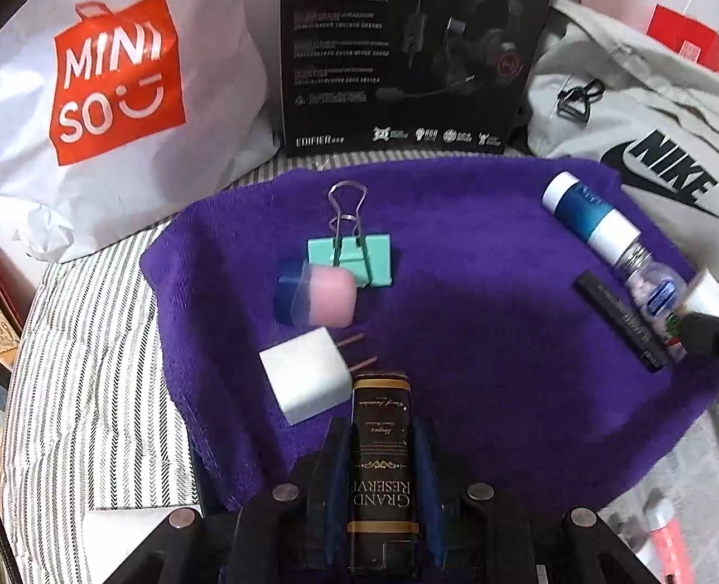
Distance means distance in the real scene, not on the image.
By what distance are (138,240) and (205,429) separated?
0.180m

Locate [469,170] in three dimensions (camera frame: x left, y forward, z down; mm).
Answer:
(-73, 217, -85)

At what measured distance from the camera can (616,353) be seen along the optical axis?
0.157 m

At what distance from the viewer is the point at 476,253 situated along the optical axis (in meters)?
0.200

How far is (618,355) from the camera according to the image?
0.512 ft

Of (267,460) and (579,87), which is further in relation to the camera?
(579,87)

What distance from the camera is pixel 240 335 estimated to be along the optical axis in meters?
0.155

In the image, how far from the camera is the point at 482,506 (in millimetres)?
64

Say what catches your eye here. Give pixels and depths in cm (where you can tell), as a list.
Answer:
- Miniso bag (113,92)
- black bar (620,318): 16.1 cm
- white charger (309,373): 12.1 cm
- teal binder clip (352,256): 17.2 cm
- purple towel (497,298): 17.8 cm
- grey Nike bag (665,159)

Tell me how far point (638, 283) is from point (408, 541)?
211 millimetres

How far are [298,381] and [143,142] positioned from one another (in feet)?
0.538

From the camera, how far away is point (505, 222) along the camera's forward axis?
22.1 cm

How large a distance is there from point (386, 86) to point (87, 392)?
293 millimetres

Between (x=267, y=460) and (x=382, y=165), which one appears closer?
(x=267, y=460)

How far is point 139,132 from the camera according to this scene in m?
0.149

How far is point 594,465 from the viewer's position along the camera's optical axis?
11.7 cm

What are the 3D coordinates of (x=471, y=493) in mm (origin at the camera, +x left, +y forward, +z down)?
(-27, 69, 48)

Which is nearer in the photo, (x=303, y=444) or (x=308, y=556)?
(x=308, y=556)
